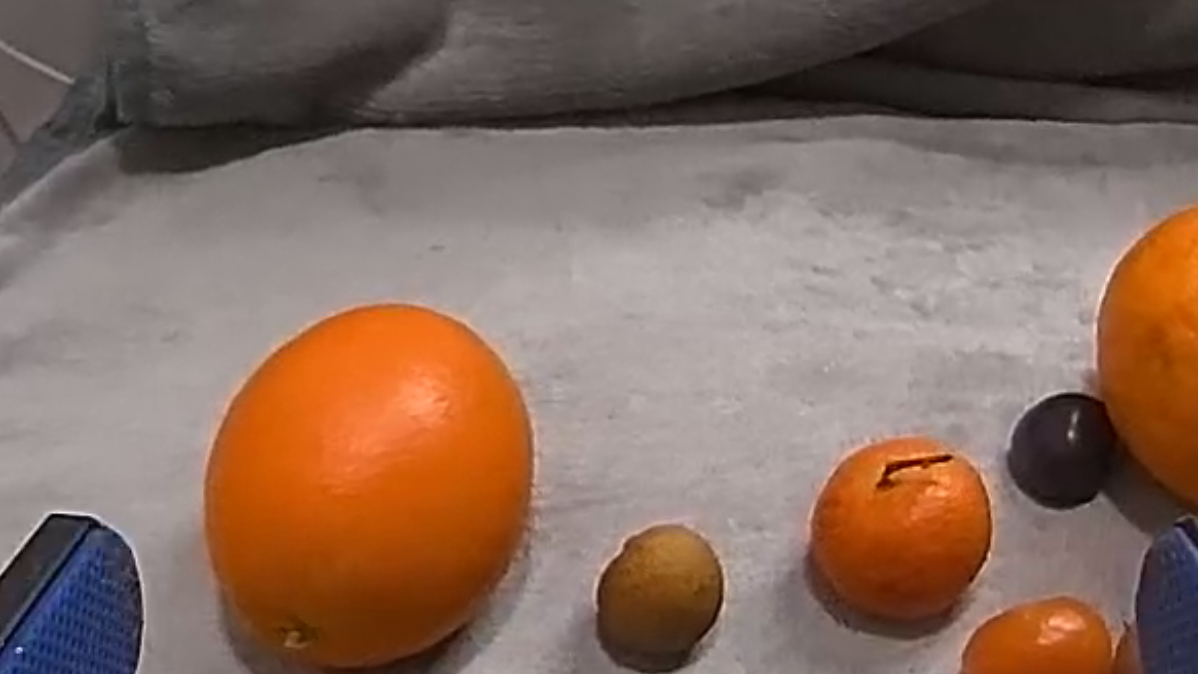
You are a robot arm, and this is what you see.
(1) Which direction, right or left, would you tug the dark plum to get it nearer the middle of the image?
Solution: left
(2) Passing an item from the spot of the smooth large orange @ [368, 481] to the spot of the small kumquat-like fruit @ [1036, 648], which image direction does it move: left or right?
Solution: right
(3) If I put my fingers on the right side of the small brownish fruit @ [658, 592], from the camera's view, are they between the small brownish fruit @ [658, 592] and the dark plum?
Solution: yes
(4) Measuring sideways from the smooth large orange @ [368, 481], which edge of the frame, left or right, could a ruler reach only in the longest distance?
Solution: right
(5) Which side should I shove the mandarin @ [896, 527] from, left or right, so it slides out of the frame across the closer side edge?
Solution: left
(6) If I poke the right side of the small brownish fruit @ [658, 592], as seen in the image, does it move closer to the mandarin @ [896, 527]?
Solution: no
